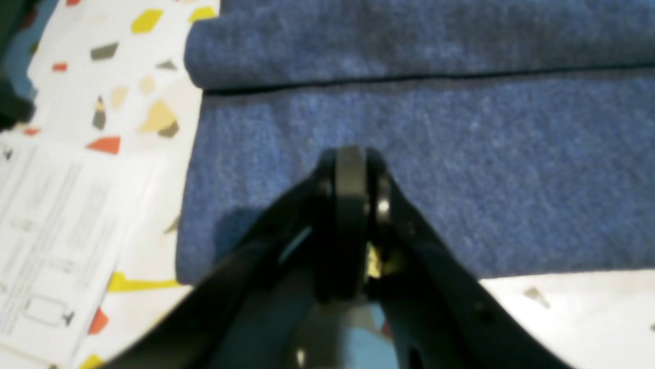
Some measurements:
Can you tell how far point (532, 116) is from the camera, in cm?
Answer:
15.2
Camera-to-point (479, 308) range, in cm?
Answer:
6.3
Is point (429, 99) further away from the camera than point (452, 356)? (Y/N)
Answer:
Y
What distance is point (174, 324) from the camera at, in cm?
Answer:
6.1
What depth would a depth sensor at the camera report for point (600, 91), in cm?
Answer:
15.1
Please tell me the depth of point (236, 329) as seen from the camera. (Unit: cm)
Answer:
6.3
